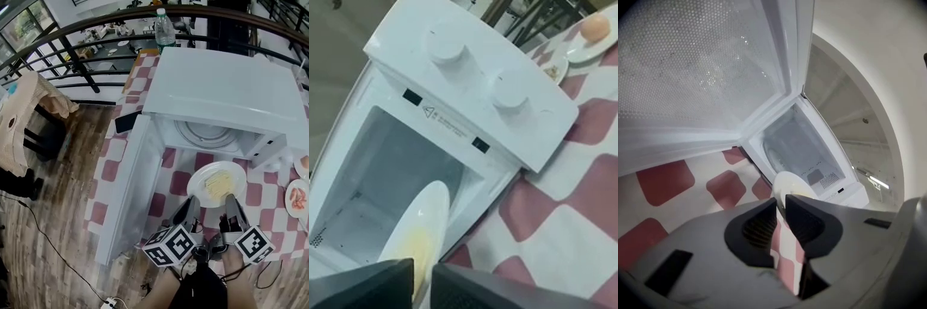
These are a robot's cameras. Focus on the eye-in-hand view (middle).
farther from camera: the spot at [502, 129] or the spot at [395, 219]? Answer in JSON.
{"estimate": "spot at [395, 219]"}
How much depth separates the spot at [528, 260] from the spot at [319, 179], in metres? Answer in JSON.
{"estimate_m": 0.030}
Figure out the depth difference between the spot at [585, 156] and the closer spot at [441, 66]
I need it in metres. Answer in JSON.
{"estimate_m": 0.026}
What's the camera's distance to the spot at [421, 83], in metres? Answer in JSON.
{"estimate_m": 0.166}
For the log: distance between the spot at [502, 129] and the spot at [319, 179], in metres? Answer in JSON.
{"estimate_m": 0.245}
